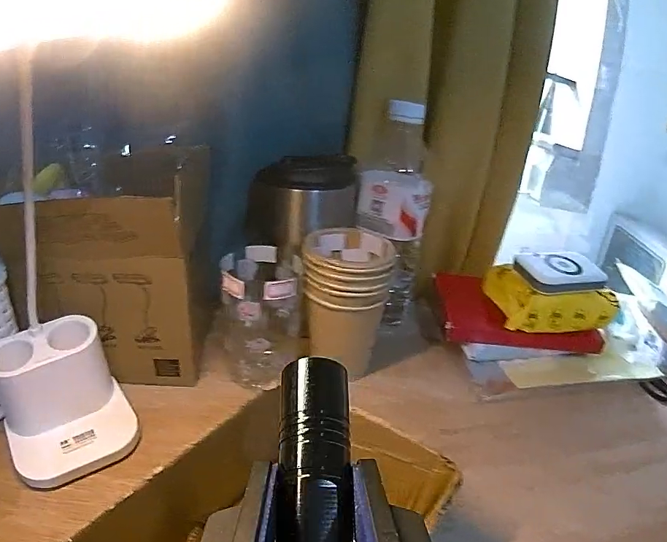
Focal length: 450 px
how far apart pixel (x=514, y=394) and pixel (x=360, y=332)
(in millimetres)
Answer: 161 millimetres.
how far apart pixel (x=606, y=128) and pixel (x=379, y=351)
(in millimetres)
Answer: 2190 millimetres.
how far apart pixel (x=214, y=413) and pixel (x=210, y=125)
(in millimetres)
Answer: 242 millimetres.
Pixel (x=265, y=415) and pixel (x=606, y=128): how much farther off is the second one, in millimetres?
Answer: 1659 millimetres.
